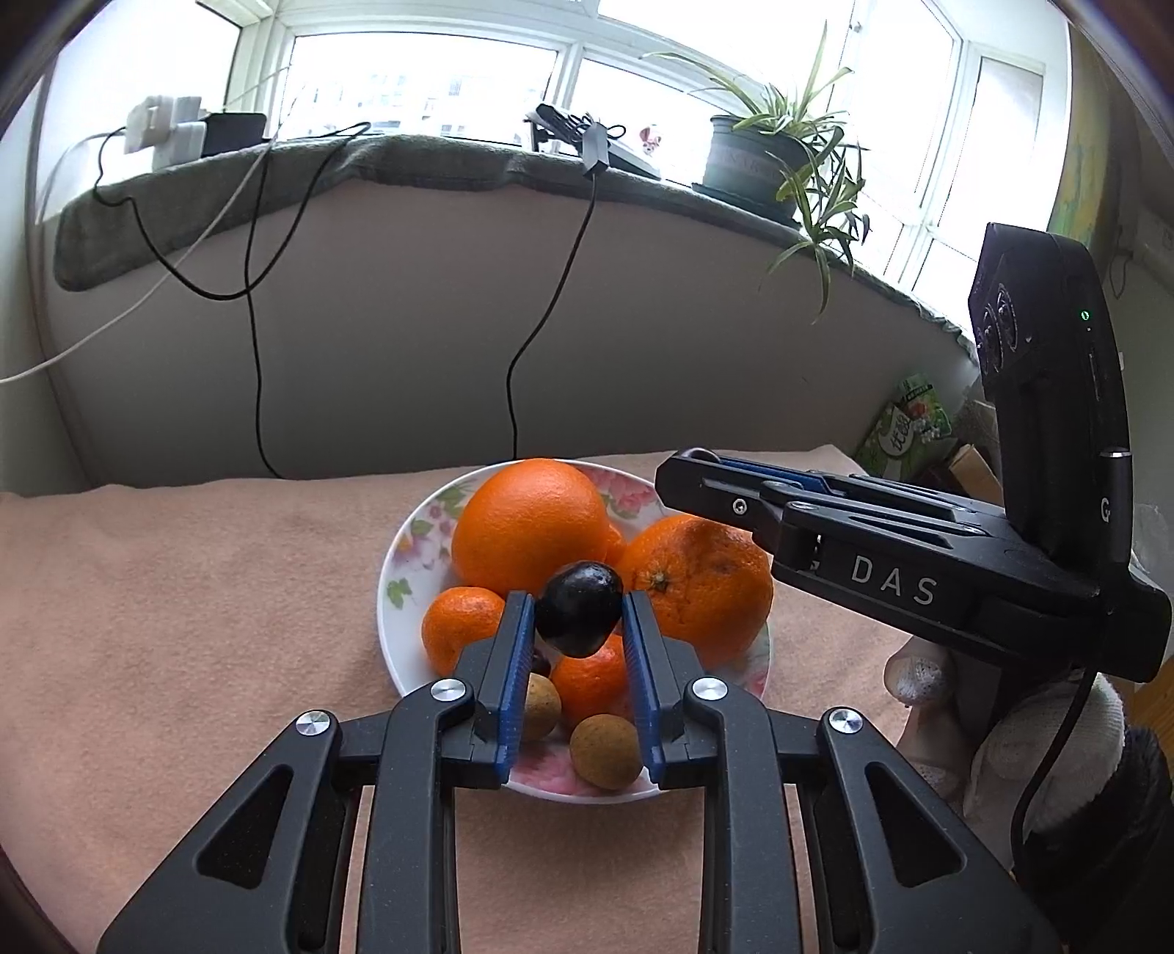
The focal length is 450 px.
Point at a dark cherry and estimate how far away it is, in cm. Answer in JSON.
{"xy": [579, 610], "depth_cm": 11.4}
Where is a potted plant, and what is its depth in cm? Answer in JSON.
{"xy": [748, 162], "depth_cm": 38.6}
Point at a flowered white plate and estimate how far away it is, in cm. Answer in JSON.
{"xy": [395, 558], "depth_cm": 18.1}
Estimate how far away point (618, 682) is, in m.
0.152
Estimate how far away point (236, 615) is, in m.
0.164
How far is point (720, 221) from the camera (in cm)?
36.6
